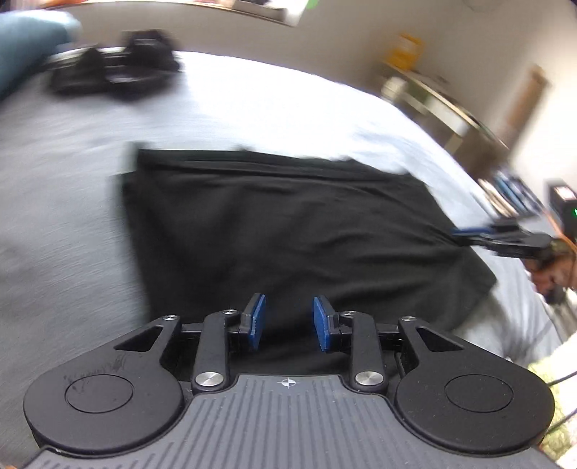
Pixel (224, 376) lies at roughly 6.4 centimeters from the camera.
The distance between the lens and pixel (444, 60) is 138.7 centimeters.
The distance from the camera to pixel (114, 54) is 31.3 centimeters.
The z-distance from the camera to pixel (524, 229) is 28.2 centimeters.
Out of pixel (182, 148) and pixel (352, 36), closest to the camera is pixel (182, 148).
Measured point to point, pixel (524, 229) and pixel (302, 11) are 149.4 centimeters apart.
From the lens, pixel (302, 11) is about 107.6 centimeters away.
The Euclidean distance from pixel (224, 376) to pixel (352, 36) measures 180.2 centimeters.
